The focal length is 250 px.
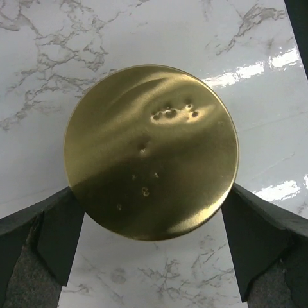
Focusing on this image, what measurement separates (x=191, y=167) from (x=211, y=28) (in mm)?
118

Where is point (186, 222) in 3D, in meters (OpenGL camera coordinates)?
(0.014, -0.029, -0.108)

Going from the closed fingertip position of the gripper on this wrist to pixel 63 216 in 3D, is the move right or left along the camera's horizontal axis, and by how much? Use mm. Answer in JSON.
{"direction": "left", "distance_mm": 39}

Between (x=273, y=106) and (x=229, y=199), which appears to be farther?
(x=273, y=106)

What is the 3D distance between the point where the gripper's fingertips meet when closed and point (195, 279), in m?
0.087

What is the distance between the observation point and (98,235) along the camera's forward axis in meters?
0.191

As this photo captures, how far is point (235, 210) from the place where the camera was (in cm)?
11.9

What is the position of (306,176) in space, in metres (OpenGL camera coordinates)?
(0.105, -0.015, -0.172)

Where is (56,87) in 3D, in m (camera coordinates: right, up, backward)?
(-0.074, 0.051, -0.191)

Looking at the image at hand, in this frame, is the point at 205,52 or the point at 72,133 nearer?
the point at 72,133

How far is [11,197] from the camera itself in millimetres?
199

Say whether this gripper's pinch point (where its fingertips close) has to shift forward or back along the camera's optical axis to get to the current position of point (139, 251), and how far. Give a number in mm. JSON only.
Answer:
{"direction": "forward", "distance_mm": 39}

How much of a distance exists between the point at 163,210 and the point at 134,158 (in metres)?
0.026

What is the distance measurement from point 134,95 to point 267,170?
11.4 cm

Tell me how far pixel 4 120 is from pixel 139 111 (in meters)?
0.140

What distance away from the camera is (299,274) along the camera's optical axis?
6.6cm

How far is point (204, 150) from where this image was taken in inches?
4.32

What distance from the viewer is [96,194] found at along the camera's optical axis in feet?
0.367

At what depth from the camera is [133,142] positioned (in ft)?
0.366

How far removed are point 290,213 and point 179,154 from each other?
4.9 centimetres

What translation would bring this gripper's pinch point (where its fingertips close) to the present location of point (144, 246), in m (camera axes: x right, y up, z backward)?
(-0.006, -0.050, -0.038)

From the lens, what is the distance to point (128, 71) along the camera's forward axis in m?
0.114

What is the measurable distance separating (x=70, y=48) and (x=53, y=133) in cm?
6.5

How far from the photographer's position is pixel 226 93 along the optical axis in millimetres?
176
